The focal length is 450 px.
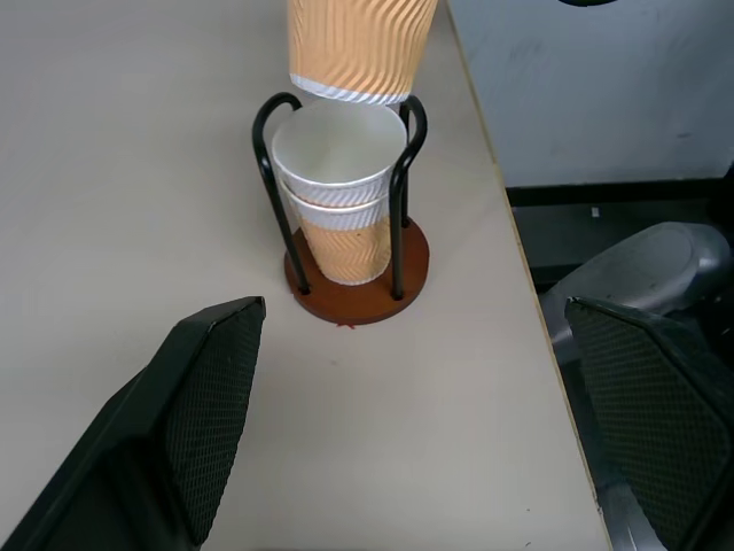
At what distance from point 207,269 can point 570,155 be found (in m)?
0.882

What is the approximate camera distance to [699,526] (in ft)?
0.210

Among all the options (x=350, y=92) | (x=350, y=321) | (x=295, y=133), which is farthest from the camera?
(x=350, y=321)

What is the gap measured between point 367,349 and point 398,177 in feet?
0.390

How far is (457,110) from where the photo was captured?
0.410m

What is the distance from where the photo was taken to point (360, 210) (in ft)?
0.770

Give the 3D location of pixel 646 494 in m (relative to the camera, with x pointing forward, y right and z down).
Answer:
(0.075, 0.047, 0.037)

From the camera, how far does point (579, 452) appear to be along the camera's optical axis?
0.817 ft

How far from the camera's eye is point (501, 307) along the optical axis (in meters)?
0.303

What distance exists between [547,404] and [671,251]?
248 millimetres

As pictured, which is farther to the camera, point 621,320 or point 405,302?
point 405,302

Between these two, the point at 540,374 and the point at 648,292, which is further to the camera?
the point at 648,292

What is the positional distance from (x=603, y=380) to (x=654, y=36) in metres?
0.933

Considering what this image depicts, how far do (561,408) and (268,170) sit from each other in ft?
0.695

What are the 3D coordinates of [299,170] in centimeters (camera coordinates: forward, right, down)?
(22.8, -3.4, -5.4)

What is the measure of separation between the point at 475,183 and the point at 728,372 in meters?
0.313

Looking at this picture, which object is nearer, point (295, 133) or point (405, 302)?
point (295, 133)

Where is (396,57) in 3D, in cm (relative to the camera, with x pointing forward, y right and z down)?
(17.4, 1.1, -8.5)

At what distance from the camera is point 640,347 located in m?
0.077

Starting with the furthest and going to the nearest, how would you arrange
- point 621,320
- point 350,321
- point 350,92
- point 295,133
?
point 350,321 → point 295,133 → point 350,92 → point 621,320

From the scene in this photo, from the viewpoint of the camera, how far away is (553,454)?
0.250 m

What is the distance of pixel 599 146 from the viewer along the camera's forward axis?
0.944 metres

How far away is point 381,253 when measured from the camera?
0.284m
